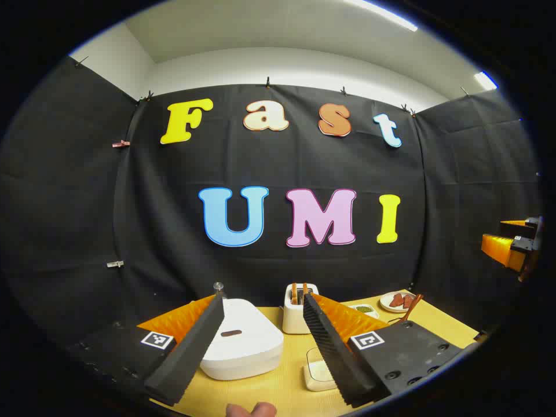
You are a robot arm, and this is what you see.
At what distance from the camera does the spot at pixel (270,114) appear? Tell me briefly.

It's 0.872 m away.

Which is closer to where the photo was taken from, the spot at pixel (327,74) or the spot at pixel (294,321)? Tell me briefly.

Pretty sure it's the spot at pixel (294,321).

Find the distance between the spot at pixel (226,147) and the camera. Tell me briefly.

It's roughly 0.836 m from the lens.

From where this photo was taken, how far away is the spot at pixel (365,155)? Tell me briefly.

0.883 m.

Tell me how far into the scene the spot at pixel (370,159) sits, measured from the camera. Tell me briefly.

Estimated at 0.880 m.

